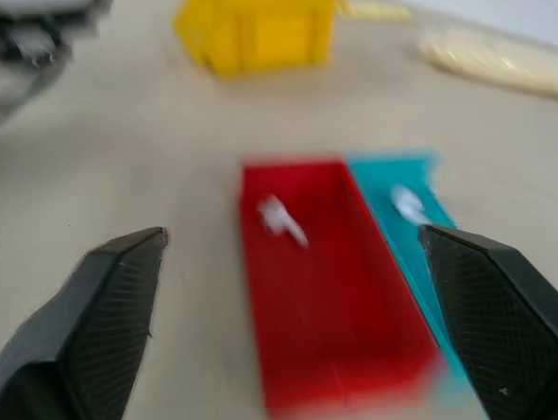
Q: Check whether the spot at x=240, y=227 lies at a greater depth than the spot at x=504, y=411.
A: yes
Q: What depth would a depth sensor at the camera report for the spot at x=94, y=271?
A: 6.9 centimeters
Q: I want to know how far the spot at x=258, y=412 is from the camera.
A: 16.8 centimeters
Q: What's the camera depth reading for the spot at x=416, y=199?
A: 26.9 centimeters
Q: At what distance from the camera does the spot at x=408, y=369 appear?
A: 16.7 centimeters
